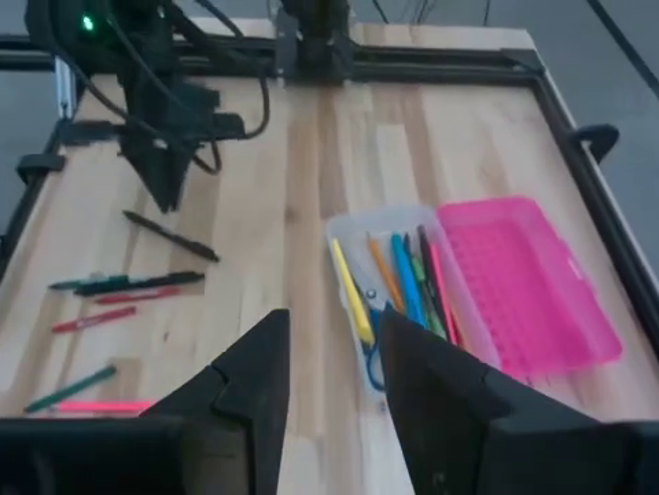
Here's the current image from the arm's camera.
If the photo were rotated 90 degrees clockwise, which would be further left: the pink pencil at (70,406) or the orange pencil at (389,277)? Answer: the pink pencil
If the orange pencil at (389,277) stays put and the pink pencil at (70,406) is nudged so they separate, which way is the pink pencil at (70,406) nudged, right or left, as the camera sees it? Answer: left
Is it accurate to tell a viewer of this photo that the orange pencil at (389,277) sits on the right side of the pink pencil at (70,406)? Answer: yes
